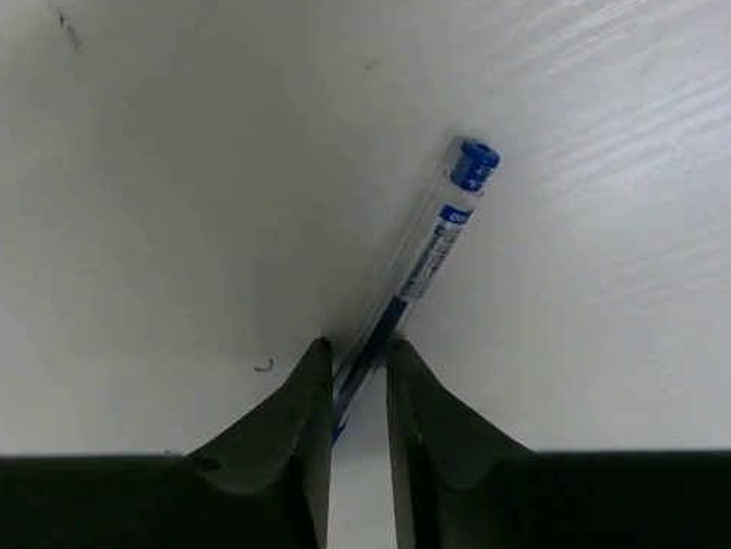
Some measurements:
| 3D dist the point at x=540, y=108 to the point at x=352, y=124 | 1.4 in. |
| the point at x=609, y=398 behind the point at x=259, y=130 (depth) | 1.5 in. |
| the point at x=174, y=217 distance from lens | 5.1 in. |
